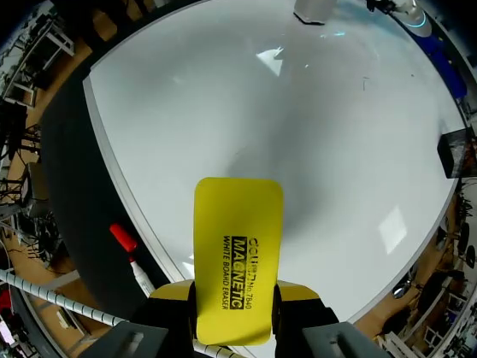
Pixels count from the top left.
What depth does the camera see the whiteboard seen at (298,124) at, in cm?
Approximately 16.9 centimetres.
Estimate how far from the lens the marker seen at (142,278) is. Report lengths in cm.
Approximately 17.9 centimetres.
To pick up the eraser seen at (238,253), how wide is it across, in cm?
Approximately 4.5 centimetres.
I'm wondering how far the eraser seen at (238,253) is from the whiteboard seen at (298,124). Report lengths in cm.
Approximately 15.0 centimetres.
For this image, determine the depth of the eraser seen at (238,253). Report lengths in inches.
Approximately 3.5 inches.
